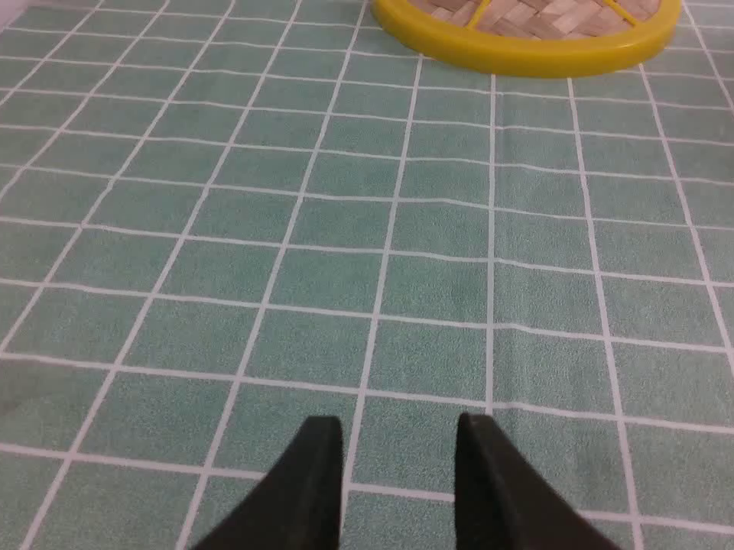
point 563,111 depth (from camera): 16 inches
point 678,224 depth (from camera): 13 inches
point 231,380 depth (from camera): 10 inches
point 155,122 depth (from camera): 15 inches
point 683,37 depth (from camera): 20 inches
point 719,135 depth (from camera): 16 inches
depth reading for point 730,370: 11 inches
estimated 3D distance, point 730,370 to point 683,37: 13 inches
